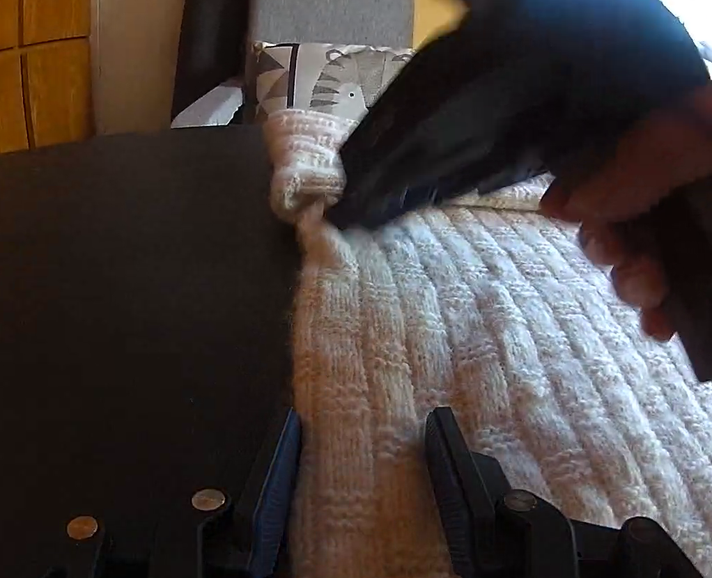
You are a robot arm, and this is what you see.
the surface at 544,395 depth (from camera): 128 mm
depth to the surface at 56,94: 830 mm
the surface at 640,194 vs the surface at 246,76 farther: the surface at 246,76
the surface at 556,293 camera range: 181 mm
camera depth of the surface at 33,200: 276 mm
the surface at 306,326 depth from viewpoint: 154 mm
